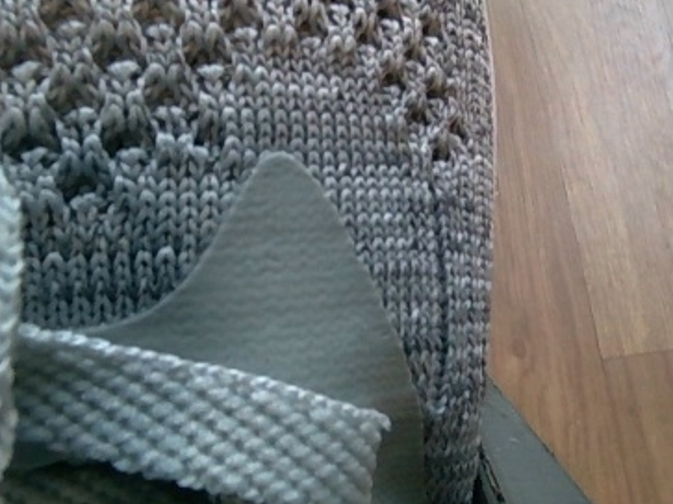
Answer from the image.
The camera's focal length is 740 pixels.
farther item, the spot at (130, 60) vs the spot at (536, 299): The spot at (536, 299).
the spot at (397, 267) depth: 7.8cm.
the spot at (139, 354) depth from viewpoint: 6.3cm.
the spot at (377, 163) depth estimate: 7.9cm.
camera range to the spot at (482, 234): 8.1cm.
distance from the spot at (397, 267) to the spot at (536, 299): 46.0cm.
distance the spot at (139, 354) to the spot at (130, 60): 3.1cm.
